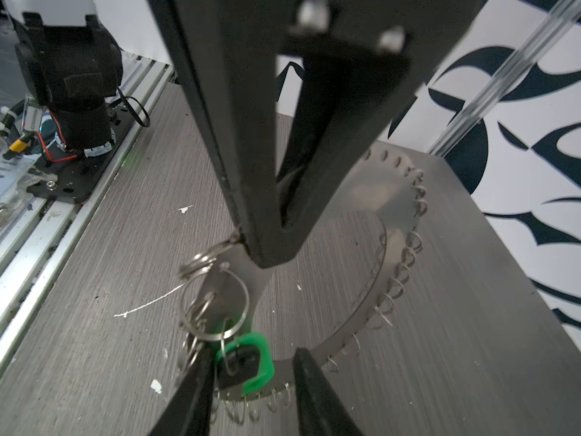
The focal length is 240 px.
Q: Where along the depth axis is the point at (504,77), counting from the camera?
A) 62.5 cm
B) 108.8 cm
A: A
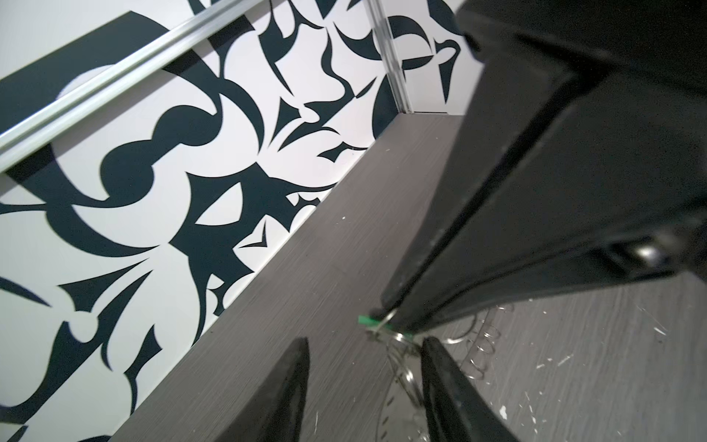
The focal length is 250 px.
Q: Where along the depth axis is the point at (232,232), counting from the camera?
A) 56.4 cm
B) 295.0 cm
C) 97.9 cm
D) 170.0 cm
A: A
